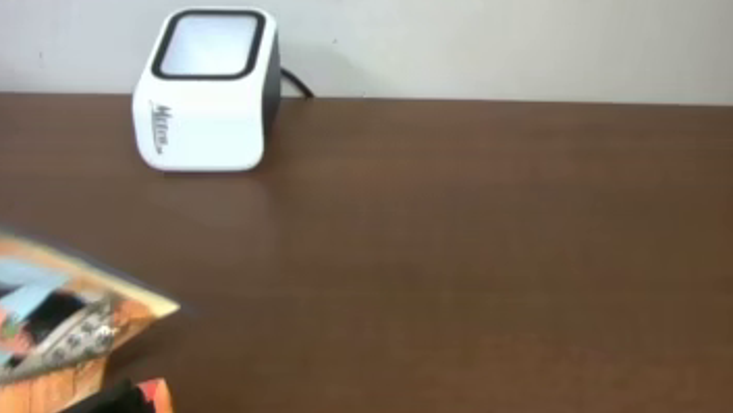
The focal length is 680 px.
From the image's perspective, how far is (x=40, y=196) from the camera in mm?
497

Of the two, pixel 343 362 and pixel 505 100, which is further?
pixel 505 100

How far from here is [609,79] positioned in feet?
1.944

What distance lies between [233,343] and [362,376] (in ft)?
0.234

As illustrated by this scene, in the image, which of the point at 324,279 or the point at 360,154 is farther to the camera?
the point at 360,154

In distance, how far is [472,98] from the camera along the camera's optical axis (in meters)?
0.620

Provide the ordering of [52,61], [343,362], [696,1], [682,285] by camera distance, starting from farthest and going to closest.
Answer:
[52,61] > [696,1] > [682,285] > [343,362]

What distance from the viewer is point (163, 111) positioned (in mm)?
492

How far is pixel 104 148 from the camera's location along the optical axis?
0.557m

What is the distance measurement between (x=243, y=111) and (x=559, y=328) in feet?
0.872

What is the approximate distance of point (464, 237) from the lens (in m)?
0.428

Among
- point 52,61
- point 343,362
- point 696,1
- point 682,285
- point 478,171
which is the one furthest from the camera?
point 52,61

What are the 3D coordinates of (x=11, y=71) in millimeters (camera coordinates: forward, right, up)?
(662, -318, 124)

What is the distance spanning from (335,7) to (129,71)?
0.201 meters

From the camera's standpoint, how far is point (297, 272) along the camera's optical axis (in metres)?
0.406

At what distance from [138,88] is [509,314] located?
306 mm

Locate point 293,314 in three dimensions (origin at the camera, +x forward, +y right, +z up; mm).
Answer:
(376, -37, -58)

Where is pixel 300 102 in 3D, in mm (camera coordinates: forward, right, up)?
(622, -57, 94)

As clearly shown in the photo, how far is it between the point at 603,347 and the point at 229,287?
208mm

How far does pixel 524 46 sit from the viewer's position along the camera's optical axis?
1.922 ft

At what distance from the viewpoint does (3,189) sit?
20.00 inches

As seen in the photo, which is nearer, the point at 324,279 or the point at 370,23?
the point at 324,279

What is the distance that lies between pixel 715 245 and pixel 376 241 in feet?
0.711
